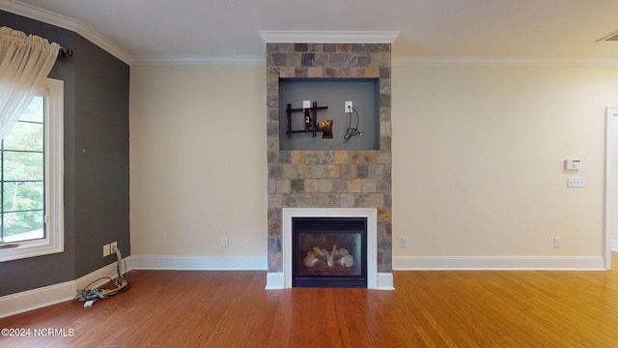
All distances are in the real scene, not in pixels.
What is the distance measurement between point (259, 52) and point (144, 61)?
4.89 ft

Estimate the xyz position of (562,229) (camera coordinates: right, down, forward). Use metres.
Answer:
(3.26, 0.71, 3.35)

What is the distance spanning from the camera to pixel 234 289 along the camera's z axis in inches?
111

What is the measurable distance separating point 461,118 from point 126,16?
3.85m

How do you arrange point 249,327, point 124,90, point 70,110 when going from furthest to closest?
point 124,90 → point 70,110 → point 249,327

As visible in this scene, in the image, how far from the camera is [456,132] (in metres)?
3.34

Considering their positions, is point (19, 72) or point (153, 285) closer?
point (19, 72)

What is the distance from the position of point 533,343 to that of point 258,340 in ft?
6.72

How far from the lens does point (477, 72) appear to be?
3.34 metres

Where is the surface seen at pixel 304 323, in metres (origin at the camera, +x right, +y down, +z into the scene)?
(-0.04, 1.25, 2.19)

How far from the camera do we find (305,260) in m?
2.90

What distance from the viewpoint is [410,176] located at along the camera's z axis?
11.0 feet

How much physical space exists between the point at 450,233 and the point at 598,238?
1881 millimetres

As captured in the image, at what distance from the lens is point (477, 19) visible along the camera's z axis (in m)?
2.50

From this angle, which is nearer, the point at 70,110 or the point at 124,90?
the point at 70,110

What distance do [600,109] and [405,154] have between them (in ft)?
8.39

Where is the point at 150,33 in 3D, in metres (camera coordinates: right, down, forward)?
(-1.68, -1.48, 2.75)

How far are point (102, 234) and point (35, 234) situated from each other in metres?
0.56

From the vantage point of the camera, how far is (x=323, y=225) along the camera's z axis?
2.84 metres

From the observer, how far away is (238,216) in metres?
3.36

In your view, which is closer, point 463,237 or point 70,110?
point 70,110

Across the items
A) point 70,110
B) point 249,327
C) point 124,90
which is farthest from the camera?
point 124,90

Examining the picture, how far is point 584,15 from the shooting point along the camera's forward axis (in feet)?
8.00
